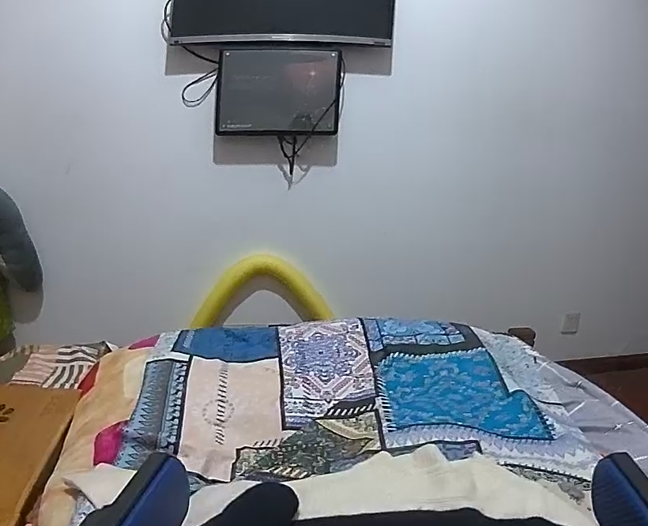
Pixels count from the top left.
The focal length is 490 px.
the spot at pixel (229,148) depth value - 1.6 meters.
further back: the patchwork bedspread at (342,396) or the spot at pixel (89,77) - The spot at pixel (89,77).
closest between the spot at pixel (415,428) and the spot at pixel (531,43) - The spot at pixel (415,428).
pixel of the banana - Can't see any banana.
